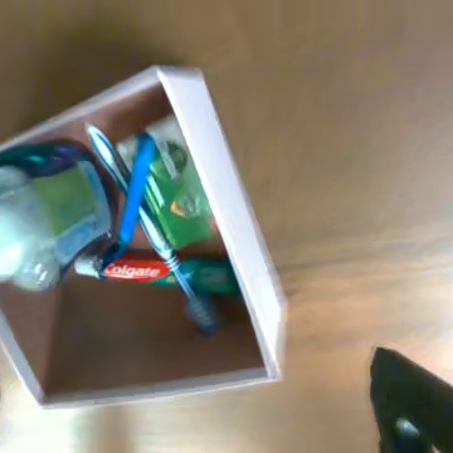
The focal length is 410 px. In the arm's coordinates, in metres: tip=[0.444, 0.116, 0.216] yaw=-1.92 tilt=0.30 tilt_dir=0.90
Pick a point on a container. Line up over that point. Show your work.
Container: pixel (228, 200)
Going straight down, the gripper lands at: (260, 176)
Offset right in the picture: about -0.013 m
Offset up in the picture: about -0.003 m
Picture right, in the arm's axes = (cos(yaw), sin(yaw)) = (cos(-1.92), sin(-1.92)) = (-0.342, -0.940)
Picture up, in the arm's axes = (-sin(yaw), cos(yaw)) = (0.940, -0.342)
Move = offset right * picture right + offset up * picture up = -0.013 * (-0.342, -0.940) + (-0.003) * (0.940, -0.342) = (0.002, 0.013) m
New position = tip + move = (0.444, 0.116) + (0.002, 0.013) = (0.446, 0.129) m
Distance to move = sqrt(0.002^2 + 0.013^2) = 0.013 m
Already lined up (within 0.02 m)? 0.013 < 0.02, so yes
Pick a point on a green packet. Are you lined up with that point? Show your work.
Green packet: pixel (181, 200)
Going straight down, the gripper lands at: (260, 176)
Offset right in the picture: about -0.052 m
Offset up in the picture: about -0.016 m
Picture right, in the arm's axes = (cos(yaw), sin(yaw)) = (cos(-1.92), sin(-1.92)) = (-0.342, -0.940)
Picture up, in the arm's axes = (-sin(yaw), cos(yaw)) = (0.940, -0.342)
Move = offset right * picture right + offset up * picture up = -0.052 * (-0.342, -0.940) + (-0.016) * (0.940, -0.342) = (0.003, 0.054) m
New position = tip + move = (0.444, 0.116) + (0.003, 0.054) = (0.447, 0.170) m
Distance to move = sqrt(0.003^2 + 0.054^2) = 0.054 m
Lined up (within 0.02 m)? 0.054 >= 0.02, so no
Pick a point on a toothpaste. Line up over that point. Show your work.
Toothpaste: pixel (137, 267)
Going straight down, the gripper lands at: (260, 176)
Offset right in the picture: about -0.090 m
Offset up in the picture: about -0.077 m
Picture right, in the arm's axes = (cos(yaw), sin(yaw)) = (cos(-1.92), sin(-1.92)) = (-0.342, -0.940)
Picture up, in the arm's axes = (-sin(yaw), cos(yaw)) = (0.940, -0.342)
Move = offset right * picture right + offset up * picture up = -0.090 * (-0.342, -0.940) + (-0.077) * (0.940, -0.342) = (-0.042, 0.111) m
New position = tip + move = (0.444, 0.116) + (-0.042, 0.111) = (0.402, 0.227) m
Distance to move = sqrt((-0.042)^2 + 0.111^2) = 0.119 m
Already lined up (within 0.02 m)? 0.119 >= 0.02, so no
